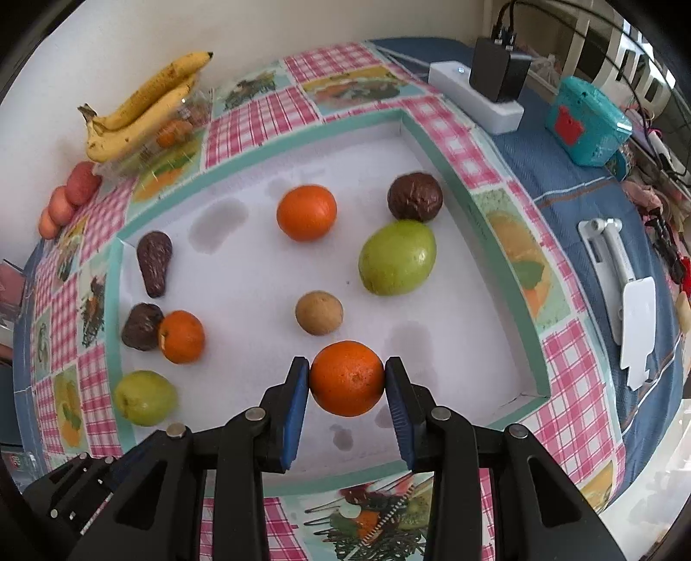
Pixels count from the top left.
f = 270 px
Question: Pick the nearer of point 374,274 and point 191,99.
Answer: point 374,274

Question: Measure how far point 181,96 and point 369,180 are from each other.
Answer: 27.3cm

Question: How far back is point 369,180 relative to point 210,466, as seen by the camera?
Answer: 12.2cm

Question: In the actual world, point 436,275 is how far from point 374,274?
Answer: 4.9cm

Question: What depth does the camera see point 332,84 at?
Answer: 24.4cm

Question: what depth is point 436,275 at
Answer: 16.1cm

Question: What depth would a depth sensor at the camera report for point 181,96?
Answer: 21.0cm

